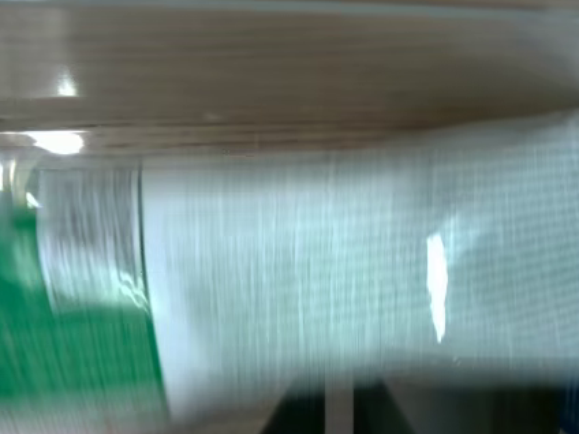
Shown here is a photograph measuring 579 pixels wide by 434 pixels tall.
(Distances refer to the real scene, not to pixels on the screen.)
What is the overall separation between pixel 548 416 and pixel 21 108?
156mm

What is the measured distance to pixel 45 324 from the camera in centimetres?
9.1

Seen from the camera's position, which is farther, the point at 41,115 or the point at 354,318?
the point at 41,115

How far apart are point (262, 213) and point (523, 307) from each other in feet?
0.17

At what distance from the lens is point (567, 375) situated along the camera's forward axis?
8.1 cm

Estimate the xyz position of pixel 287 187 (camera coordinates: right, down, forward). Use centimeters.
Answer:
(0.0, -0.6, 8.5)

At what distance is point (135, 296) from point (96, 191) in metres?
0.02

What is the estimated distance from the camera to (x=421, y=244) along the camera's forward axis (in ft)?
0.27

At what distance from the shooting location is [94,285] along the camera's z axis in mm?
89

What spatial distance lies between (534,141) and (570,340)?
0.04 meters

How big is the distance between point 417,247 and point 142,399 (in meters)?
0.06

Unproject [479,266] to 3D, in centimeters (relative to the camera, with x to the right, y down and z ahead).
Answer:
(3.7, 1.0, 8.1)

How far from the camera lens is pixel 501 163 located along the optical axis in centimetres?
8.1

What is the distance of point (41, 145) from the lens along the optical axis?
4.16 inches

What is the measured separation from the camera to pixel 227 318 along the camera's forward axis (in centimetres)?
8.7

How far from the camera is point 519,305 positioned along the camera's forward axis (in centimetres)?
8.0

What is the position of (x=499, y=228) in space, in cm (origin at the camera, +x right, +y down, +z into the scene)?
(4.0, 0.2, 8.1)

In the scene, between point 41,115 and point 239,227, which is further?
point 41,115

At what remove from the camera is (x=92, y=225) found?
0.291 ft
